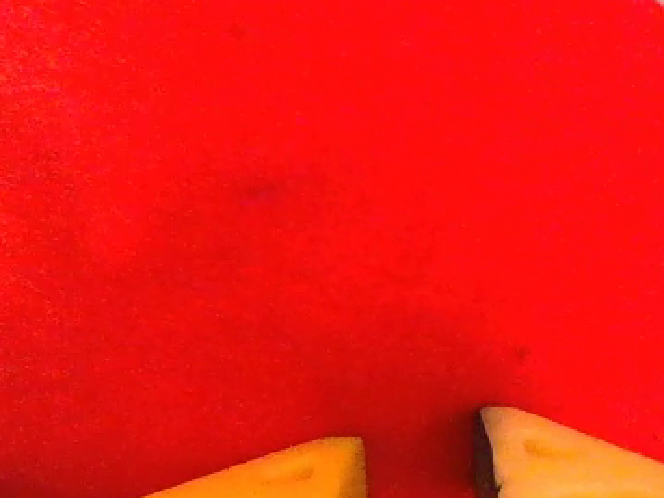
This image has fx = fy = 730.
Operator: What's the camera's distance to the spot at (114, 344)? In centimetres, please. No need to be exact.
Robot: 9 centimetres
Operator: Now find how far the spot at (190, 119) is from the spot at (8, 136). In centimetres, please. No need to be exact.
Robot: 2 centimetres
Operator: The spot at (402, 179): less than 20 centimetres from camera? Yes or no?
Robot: Yes
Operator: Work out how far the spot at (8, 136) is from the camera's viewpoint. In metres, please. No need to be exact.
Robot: 0.08 metres
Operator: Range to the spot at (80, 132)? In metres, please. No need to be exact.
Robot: 0.08 metres
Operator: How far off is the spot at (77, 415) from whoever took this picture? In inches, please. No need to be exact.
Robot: 4 inches
